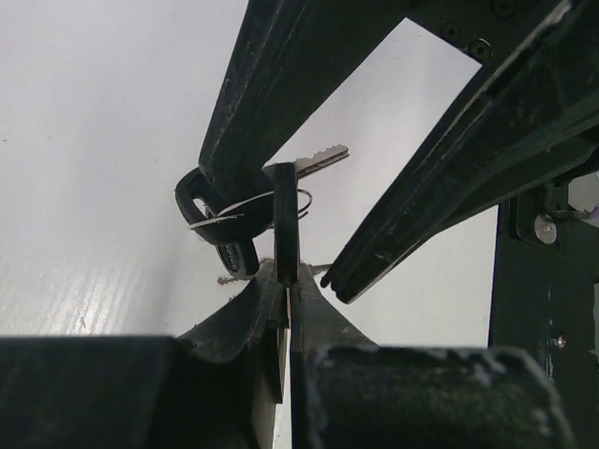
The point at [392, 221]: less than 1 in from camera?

No

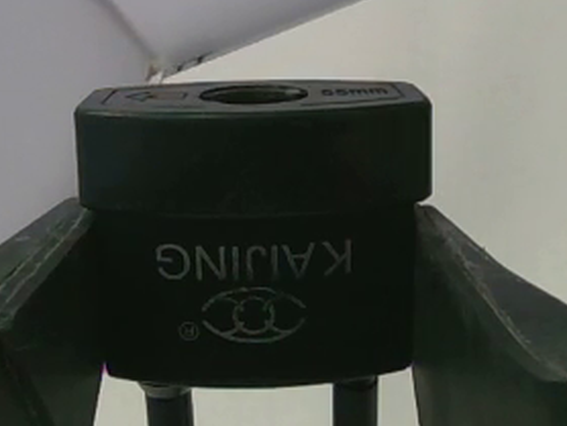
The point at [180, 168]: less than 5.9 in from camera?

Yes

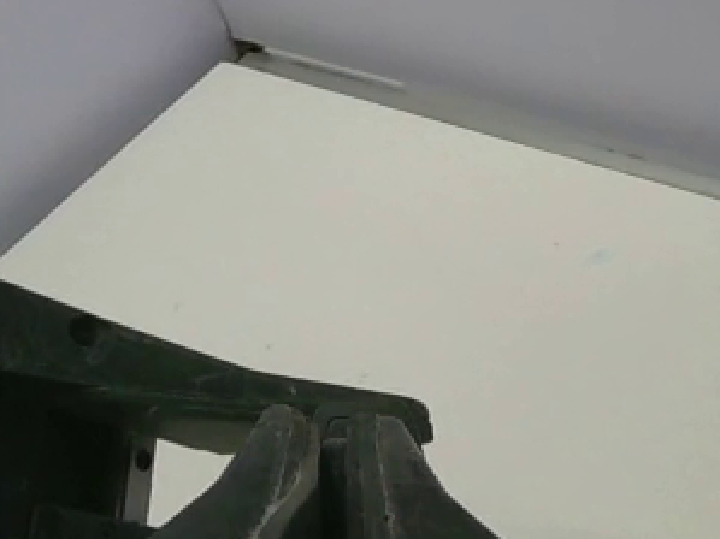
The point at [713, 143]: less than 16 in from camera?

No

